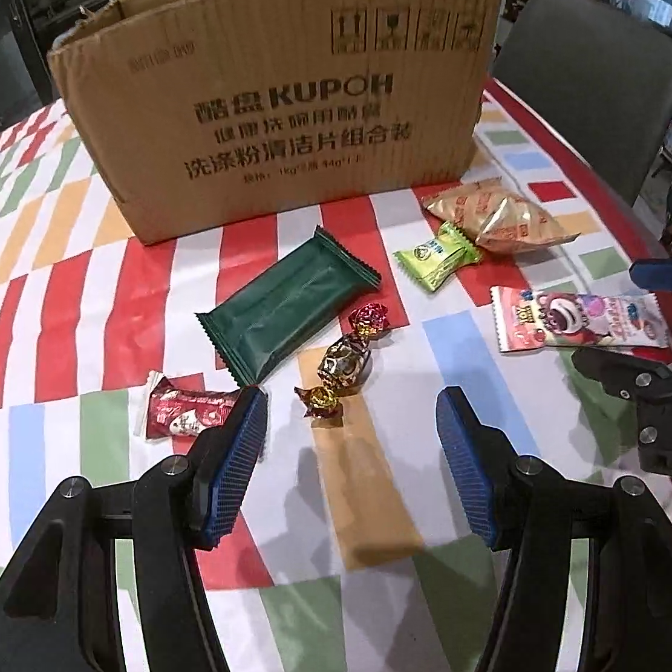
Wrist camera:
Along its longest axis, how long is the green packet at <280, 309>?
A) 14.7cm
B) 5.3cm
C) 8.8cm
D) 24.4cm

C

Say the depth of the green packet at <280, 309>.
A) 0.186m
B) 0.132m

A

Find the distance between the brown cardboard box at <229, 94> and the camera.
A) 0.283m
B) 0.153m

B

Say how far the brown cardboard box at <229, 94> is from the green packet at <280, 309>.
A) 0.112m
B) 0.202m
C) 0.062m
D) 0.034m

A

